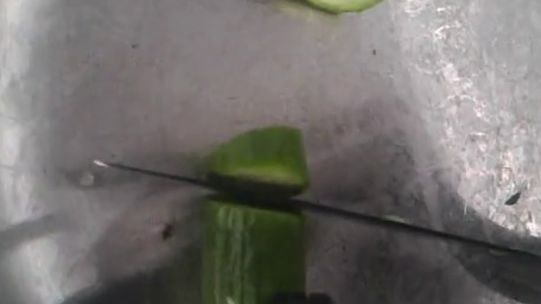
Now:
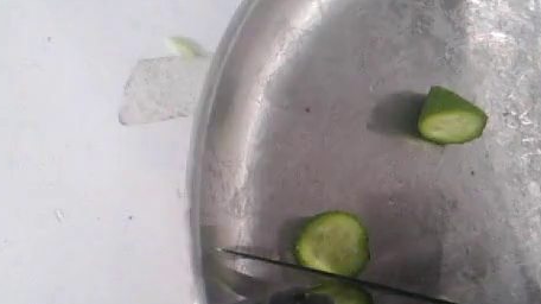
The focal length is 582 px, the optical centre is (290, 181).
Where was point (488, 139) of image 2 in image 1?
[393, 7]
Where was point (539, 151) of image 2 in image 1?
[457, 23]
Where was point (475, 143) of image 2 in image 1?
[376, 11]
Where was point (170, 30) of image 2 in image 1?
out of view
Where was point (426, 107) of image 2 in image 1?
out of view
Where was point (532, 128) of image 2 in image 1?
out of view
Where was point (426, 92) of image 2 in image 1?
out of view
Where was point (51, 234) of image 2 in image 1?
out of view
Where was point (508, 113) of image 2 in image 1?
out of view
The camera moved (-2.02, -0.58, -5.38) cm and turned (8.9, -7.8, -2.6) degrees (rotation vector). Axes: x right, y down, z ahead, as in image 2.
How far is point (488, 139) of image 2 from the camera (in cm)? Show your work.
In image 1: (393, 7)
Lens distortion: small
Corrected for the turn = (393, 7) rotated by (-8.9, 7.8, 2.6) degrees = (478, 104)
Disparity in y = 104 - 139 = -35 px
Pixels from centre = 104 - 181 = -77 px
Depth = (focal length × move down - pixels from centre × move ahead) / disparity = (582 × (-0.58) - (-77) × (-5.38)) / (-35) = (-337.56 - 414.26) / (-35) = -751.82 / (-35) = 21.5 cm
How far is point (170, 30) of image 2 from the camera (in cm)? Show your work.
In image 1: out of view, so can't triangulate
Depth by eye ≈ 18.3 cm
